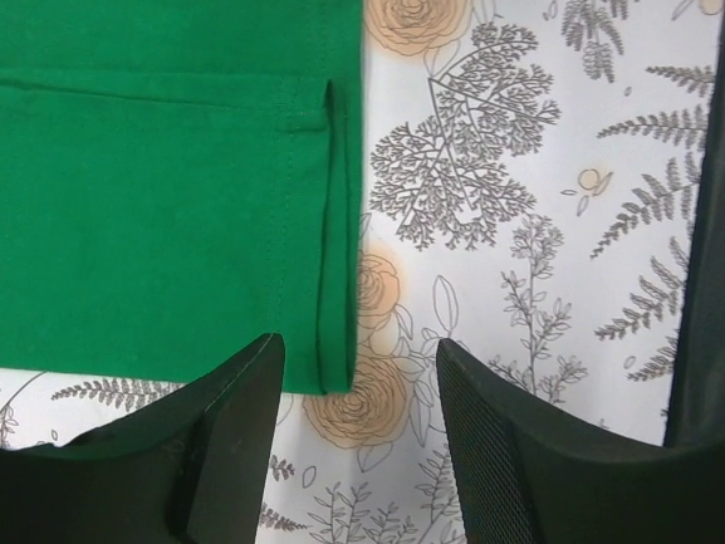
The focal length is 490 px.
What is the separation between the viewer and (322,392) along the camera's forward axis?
18.1 centimetres

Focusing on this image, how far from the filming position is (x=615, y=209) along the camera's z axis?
177 millimetres

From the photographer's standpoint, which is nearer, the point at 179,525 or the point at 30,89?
the point at 179,525

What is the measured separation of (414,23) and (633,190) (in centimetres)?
9.9

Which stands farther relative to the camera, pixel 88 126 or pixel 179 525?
pixel 88 126

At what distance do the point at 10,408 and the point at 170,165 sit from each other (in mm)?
117

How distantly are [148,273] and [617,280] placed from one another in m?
0.173

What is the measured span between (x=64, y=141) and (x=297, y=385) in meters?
0.127

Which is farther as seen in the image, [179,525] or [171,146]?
[171,146]

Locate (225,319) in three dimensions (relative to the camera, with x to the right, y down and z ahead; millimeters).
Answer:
(-51, 18, 184)

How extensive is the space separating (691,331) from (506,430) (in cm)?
13.7

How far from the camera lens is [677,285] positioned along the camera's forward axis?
176 mm

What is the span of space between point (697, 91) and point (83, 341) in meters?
0.244

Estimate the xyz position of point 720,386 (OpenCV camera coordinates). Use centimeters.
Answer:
(13.0, 4.1, 17.5)

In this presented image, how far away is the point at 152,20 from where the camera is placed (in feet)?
0.602

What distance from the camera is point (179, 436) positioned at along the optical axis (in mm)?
73

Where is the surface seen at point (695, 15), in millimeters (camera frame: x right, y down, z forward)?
(117, -90, 174)

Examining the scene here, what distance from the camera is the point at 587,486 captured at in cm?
4.9

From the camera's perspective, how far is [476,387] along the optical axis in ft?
0.327

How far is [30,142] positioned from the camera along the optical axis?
186mm

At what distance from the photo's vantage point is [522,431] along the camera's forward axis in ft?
0.252
